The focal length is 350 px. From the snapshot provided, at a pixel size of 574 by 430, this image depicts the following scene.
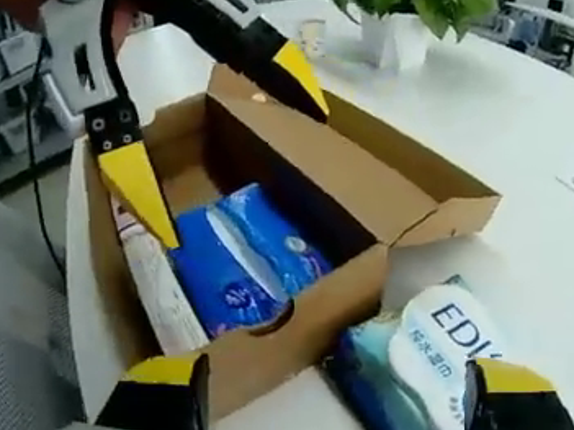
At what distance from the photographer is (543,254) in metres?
0.269

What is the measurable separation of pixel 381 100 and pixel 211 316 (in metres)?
0.458

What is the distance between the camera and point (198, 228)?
255 mm

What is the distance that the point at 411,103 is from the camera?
51.7 cm

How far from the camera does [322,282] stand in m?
0.172

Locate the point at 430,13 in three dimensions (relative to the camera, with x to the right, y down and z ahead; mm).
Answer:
(239, -349, 484)

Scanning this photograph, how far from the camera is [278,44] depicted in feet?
0.564

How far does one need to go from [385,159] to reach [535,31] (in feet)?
13.620

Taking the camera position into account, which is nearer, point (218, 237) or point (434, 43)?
point (218, 237)

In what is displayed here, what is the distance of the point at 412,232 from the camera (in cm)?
19.2

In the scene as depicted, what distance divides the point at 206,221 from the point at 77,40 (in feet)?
0.542

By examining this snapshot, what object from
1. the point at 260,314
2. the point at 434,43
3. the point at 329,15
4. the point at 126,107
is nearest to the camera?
the point at 126,107

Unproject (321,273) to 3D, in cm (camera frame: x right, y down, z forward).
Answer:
(2.2, 3.8, 21.9)

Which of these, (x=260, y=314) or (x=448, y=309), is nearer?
(x=448, y=309)

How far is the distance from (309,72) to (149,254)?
0.531 feet

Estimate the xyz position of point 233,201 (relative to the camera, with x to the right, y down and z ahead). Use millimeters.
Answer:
(-44, -10, 276)

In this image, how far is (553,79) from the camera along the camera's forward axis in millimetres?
648

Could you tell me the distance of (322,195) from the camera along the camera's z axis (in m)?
0.232

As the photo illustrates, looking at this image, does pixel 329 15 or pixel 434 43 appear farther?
pixel 329 15

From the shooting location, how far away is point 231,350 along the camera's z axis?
164mm

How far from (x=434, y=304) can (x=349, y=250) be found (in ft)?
0.212

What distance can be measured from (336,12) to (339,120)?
105.8cm

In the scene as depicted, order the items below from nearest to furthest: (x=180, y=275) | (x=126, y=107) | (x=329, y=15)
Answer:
(x=126, y=107) → (x=180, y=275) → (x=329, y=15)
